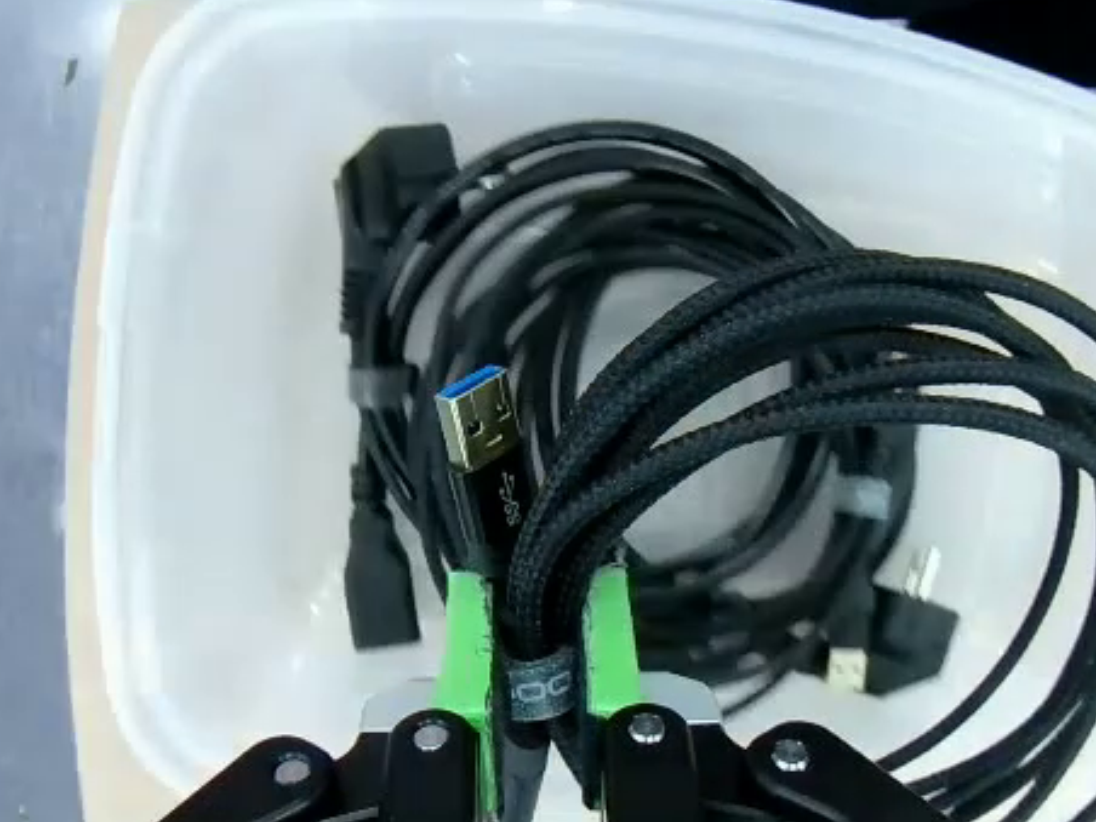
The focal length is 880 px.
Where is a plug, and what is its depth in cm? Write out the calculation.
Position in the image: (379, 583)
Edge pixels: (359, 464), (387, 646)
Span in pixels = sqrt((387 - 359)^2 + (646 - 464)^2) = 184 px
Real span ≈ 6.0 cm
Distance from the camera = focal length * real span / span in pixels = 880 * 6.0 / 184 = 28.7 cm
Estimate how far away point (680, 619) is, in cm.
27.1
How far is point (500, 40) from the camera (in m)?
0.203
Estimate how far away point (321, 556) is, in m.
0.302
